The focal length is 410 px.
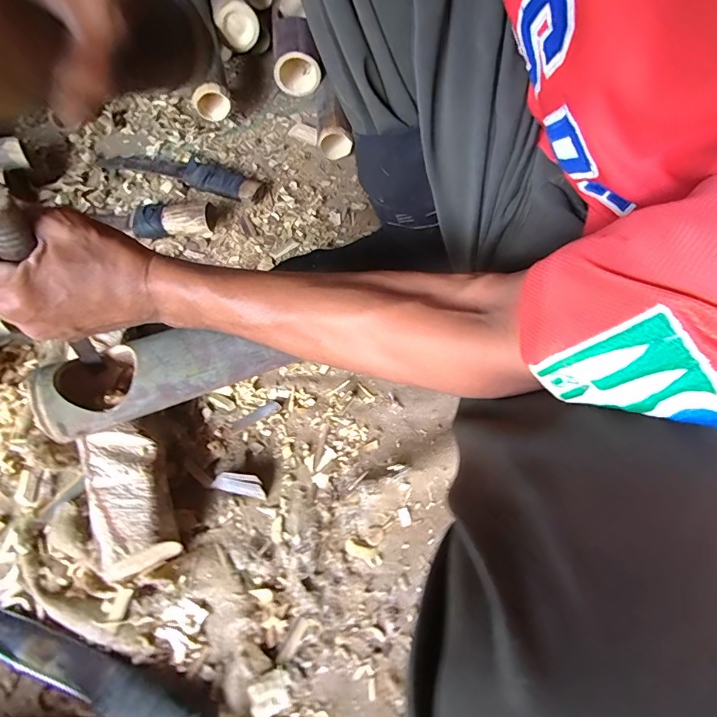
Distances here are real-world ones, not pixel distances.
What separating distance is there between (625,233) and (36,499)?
56.4 centimetres

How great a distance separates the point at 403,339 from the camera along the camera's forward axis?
0.241 meters

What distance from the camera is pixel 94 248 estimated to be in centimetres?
27.8

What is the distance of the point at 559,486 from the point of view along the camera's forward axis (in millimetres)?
153

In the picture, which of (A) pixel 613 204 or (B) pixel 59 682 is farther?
(B) pixel 59 682

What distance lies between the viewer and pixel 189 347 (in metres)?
0.415

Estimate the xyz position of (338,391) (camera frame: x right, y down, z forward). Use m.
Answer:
(-0.025, 0.041, 0.520)

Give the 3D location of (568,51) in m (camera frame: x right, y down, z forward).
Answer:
(0.088, -0.129, 0.173)

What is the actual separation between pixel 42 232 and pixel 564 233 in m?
0.345

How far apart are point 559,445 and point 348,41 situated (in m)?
0.265

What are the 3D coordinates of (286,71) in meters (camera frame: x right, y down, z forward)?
(-0.123, -0.488, 0.703)

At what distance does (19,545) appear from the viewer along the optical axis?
411mm

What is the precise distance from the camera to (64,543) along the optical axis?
407 millimetres

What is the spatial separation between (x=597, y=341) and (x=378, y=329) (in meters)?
0.117

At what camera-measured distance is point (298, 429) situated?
497 millimetres

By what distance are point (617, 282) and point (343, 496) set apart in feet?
1.196

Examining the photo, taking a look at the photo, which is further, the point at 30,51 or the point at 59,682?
the point at 59,682

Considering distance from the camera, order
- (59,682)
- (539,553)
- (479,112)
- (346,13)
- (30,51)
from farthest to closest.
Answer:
1. (59,682)
2. (479,112)
3. (346,13)
4. (30,51)
5. (539,553)

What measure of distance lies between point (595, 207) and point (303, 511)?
382mm

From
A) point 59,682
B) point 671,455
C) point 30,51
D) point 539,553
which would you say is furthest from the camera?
point 59,682

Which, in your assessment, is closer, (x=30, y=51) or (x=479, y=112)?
(x=30, y=51)

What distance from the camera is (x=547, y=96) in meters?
0.195

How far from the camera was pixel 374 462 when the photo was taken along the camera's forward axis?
480 millimetres
